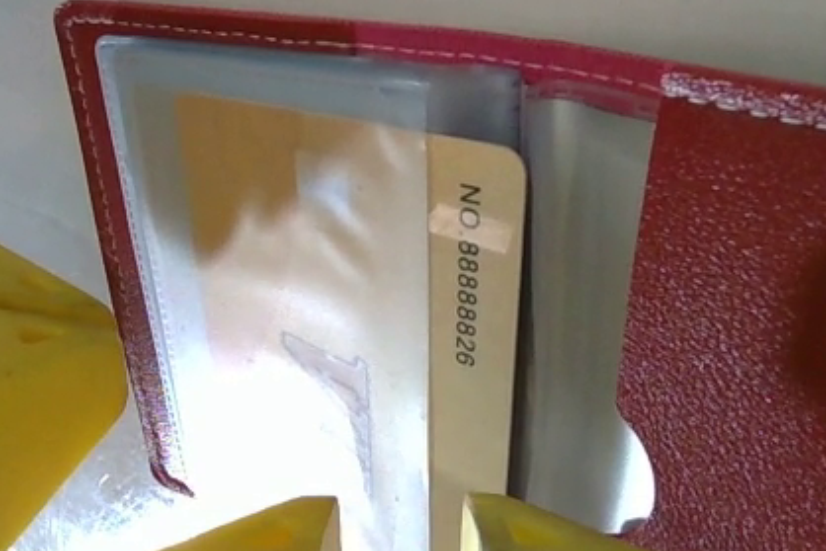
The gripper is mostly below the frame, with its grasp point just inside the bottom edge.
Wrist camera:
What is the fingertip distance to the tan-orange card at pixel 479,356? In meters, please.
Approx. 0.024 meters.
